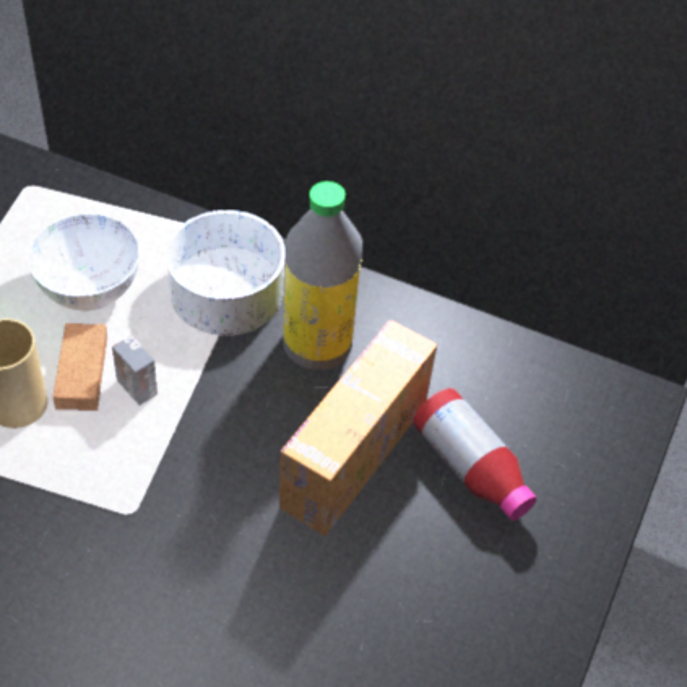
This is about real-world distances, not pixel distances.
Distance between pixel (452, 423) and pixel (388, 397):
8 centimeters
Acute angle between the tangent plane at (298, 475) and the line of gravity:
0°
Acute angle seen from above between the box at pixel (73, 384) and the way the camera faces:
5°
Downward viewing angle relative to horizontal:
51°
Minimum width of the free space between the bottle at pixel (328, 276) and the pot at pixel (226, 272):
2 centimeters
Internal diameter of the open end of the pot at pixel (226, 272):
12 centimeters
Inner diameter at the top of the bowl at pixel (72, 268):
11 centimeters
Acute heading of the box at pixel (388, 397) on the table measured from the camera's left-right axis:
57°
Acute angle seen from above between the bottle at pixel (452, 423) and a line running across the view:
55°
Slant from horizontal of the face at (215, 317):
90°
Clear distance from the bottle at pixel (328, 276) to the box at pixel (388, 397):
4 centimeters
